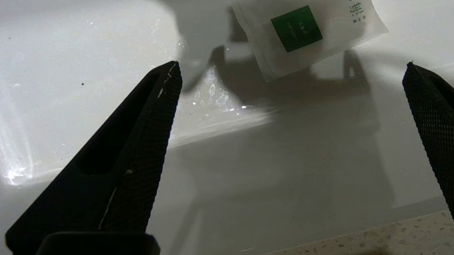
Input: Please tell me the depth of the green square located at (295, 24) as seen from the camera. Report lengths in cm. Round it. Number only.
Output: 23
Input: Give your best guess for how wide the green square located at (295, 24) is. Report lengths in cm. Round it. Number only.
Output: 3
